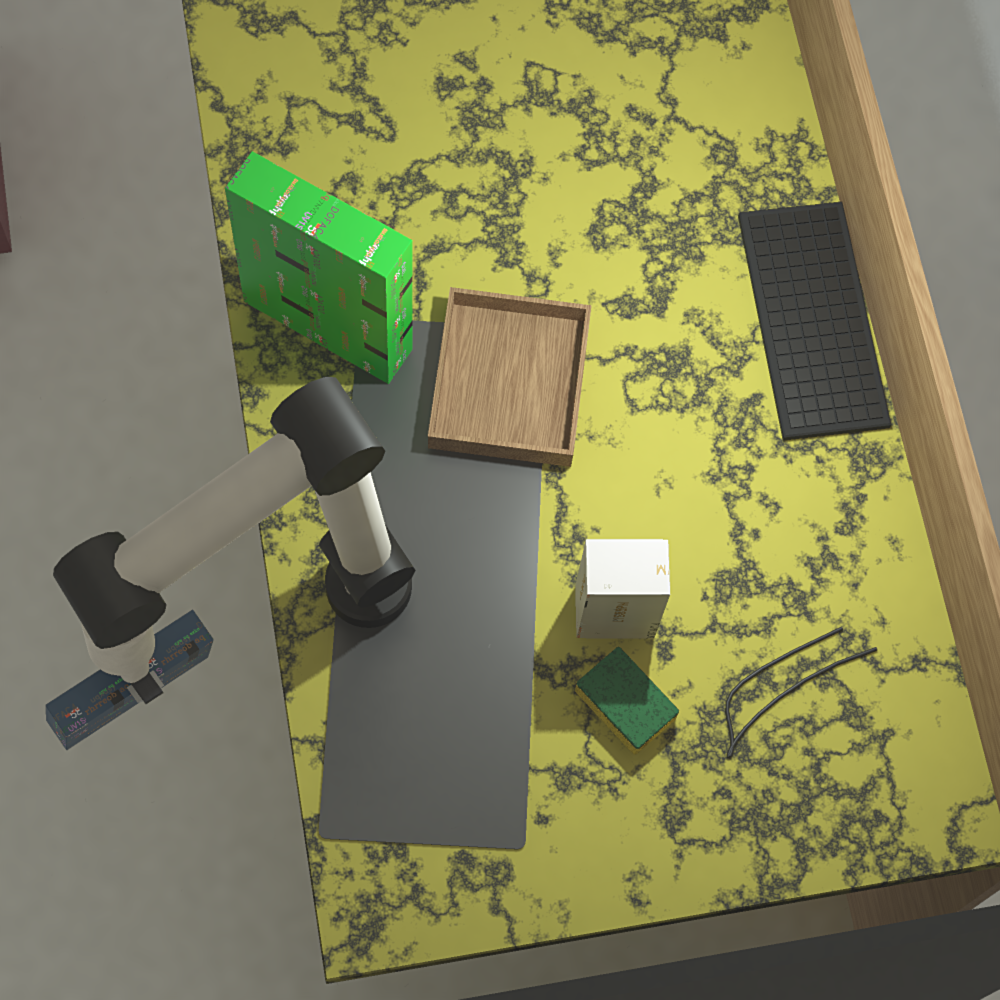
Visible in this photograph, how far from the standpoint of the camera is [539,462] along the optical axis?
2.488 m

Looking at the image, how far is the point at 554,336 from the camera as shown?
254.4 cm

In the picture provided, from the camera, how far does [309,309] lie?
245.2 cm

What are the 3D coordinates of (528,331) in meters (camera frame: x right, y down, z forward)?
(0.034, -0.202, 2.545)

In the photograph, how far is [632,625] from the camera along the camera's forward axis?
2373mm

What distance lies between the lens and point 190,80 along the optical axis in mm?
3606

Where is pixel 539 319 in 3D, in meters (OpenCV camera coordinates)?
(0.047, -0.217, 2.551)

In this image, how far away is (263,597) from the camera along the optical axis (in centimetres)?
328.7

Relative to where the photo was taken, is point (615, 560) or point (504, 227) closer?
point (615, 560)

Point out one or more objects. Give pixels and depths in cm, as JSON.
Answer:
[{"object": "box", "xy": [622, 588], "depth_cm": 227.1}]

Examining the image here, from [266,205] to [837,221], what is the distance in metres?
0.738

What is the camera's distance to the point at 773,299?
2.560 meters

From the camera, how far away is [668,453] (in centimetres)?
250.3

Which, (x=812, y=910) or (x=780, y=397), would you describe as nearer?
(x=780, y=397)

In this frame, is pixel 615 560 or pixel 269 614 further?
pixel 269 614

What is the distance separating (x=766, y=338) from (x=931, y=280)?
1.072m

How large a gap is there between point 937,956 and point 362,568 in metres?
0.711

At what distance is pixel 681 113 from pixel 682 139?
0.037 metres
